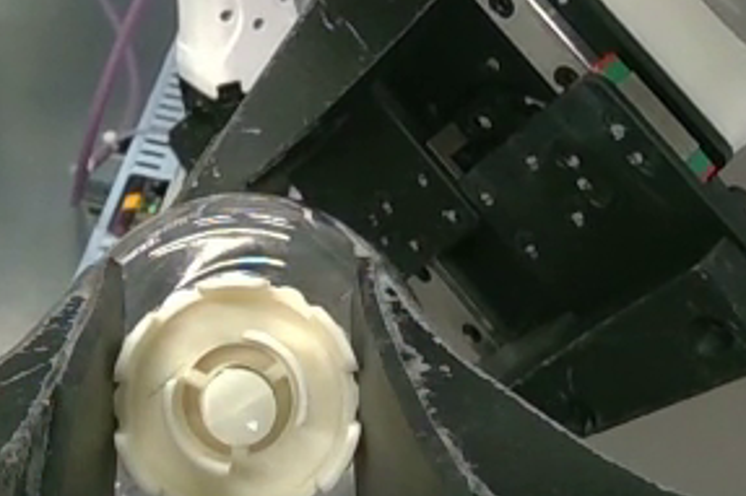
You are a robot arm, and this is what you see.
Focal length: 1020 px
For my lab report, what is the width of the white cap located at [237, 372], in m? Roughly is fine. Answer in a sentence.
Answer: The white cap located at [237, 372] has a width of 0.03 metres.
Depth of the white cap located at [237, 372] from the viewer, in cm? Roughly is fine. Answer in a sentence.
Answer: Seen from the camera, the white cap located at [237, 372] lies at a depth of 13 centimetres.
